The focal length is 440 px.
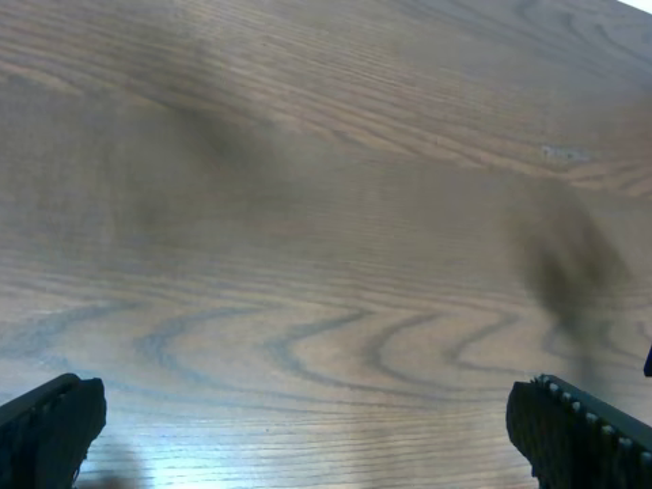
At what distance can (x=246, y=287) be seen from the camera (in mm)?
402

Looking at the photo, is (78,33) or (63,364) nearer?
(63,364)

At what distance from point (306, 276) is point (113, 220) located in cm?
18.0

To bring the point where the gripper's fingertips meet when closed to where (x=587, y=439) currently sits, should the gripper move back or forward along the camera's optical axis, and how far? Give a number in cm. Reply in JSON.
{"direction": "back", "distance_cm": 1.9}

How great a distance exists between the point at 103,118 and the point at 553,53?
606 millimetres

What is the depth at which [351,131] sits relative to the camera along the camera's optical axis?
48.0 cm

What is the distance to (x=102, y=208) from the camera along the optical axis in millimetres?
368

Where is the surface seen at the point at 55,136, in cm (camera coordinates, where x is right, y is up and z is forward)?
(-23.0, 9.2, 36.4)

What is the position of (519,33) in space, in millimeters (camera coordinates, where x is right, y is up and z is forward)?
(270, 295, 622)

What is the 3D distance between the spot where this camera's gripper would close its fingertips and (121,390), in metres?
0.31

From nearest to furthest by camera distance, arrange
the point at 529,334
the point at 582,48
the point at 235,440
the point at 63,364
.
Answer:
the point at 63,364 → the point at 235,440 → the point at 529,334 → the point at 582,48

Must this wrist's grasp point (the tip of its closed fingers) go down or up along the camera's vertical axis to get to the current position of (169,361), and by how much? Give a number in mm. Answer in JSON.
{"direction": "down", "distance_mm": 65}

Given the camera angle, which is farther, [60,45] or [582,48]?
[582,48]

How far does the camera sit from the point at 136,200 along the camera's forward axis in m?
0.38

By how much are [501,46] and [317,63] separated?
284mm

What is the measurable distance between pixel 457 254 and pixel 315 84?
244mm

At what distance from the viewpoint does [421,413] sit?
1.458 ft

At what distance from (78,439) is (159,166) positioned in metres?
0.34

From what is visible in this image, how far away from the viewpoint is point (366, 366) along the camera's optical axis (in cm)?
43.2

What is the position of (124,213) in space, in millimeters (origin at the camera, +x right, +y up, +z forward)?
(-174, 26, 373)

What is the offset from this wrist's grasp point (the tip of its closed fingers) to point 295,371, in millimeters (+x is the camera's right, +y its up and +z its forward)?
(-24, -83, 309)

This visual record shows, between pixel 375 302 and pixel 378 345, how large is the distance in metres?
0.04

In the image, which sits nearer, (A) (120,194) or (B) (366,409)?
(A) (120,194)

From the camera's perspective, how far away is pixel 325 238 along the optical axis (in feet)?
1.45

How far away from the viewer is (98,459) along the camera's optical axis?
331mm

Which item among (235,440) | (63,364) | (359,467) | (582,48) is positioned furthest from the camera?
(582,48)

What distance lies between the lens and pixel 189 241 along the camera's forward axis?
1.281 ft
